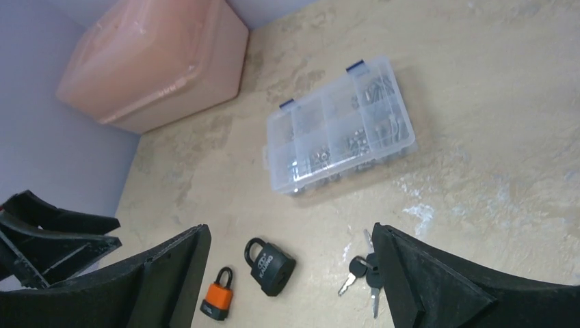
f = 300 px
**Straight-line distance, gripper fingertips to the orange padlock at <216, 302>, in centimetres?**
approx. 35 cm

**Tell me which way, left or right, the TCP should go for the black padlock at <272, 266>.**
left

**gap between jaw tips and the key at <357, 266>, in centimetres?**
approx. 23 cm

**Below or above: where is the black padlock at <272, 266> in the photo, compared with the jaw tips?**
below

